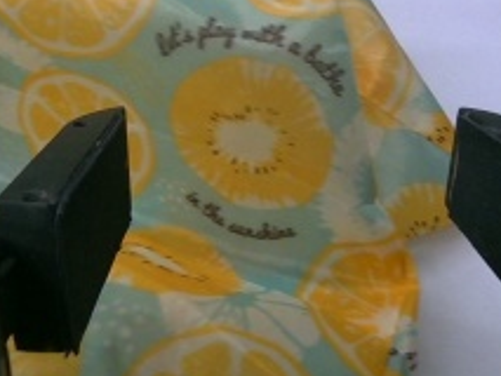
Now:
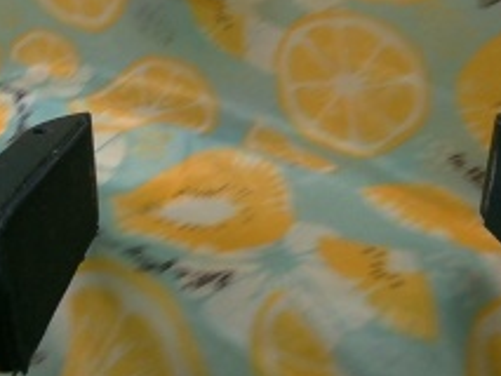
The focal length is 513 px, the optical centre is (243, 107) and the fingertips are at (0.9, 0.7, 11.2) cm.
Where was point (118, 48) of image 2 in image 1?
out of view
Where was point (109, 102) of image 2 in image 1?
out of view
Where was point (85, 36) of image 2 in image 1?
out of view
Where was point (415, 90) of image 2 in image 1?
[140, 137]
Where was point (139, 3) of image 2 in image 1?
out of view
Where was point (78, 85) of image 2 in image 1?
out of view
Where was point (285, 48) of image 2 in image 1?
[25, 107]
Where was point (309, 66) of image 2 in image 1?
[49, 124]
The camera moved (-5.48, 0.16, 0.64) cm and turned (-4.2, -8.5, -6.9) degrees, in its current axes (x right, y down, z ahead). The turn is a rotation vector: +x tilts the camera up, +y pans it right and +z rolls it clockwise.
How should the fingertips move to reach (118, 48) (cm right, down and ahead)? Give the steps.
Match in image 1: out of view, so can't triangulate
Depth ≈ 18.7 cm
Right of the camera = (x - centre x) · depth / focal length = (118 - 243) · 18.7 / 513 = -4.6 cm
Down from the camera = (y - centre y) · depth / focal length = (48 - 107) · 18.7 / 513 = -2.2 cm
From the fingertips = (right, down, depth) - fingertips = (-4.6, -2.2, 18.7) - (0.9, 0.7, 11.2) = (-5.5, -2.9, 7.5) cm
Would closing now pinch that exact spot? no
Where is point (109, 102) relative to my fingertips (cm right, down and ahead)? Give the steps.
Match in image 1: out of view, so can't triangulate
Depth ≈ 18.5 cm
Right of the camera = (x - centre x) · depth / focal length = (109 - 243) · 18.5 / 513 = -4.8 cm
Down from the camera = (y - centre y) · depth / focal length = (102 - 107) · 18.5 / 513 = -0.2 cm
From the fingertips = (right, down, depth) - fingertips = (-4.8, -0.2, 18.5) - (0.9, 0.7, 11.2) = (-5.7, -0.9, 7.3) cm
Would closing now pinch that exact spot? no
